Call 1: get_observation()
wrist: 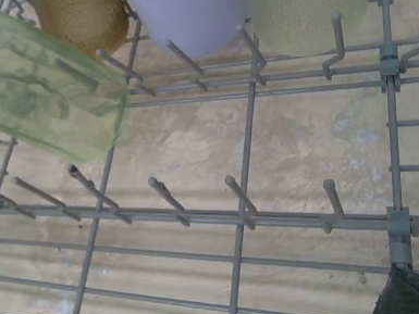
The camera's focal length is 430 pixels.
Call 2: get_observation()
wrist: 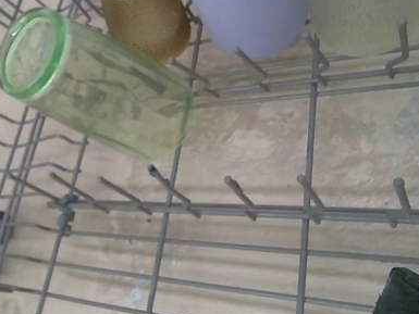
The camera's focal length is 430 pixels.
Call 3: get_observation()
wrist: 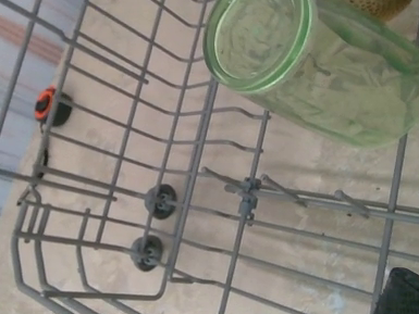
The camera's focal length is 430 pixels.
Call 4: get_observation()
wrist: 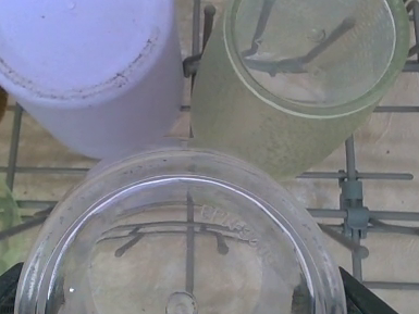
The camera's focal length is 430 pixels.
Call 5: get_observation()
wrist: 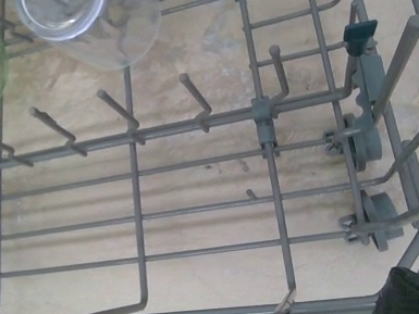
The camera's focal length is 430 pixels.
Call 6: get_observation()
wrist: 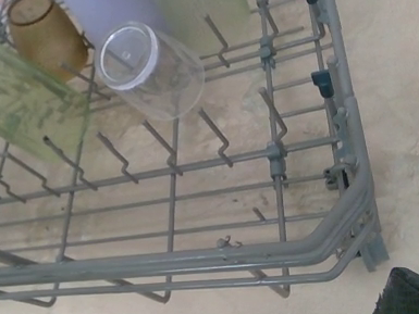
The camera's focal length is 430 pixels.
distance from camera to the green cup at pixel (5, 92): 0.346m
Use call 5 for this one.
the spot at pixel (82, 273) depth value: 0.310m
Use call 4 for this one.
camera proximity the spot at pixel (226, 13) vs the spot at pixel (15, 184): the spot at pixel (226, 13)
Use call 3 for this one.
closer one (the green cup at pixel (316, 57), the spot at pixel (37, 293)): the green cup at pixel (316, 57)
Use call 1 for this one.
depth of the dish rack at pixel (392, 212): 0.238m
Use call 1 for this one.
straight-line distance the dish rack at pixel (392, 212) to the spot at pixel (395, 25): 0.163m
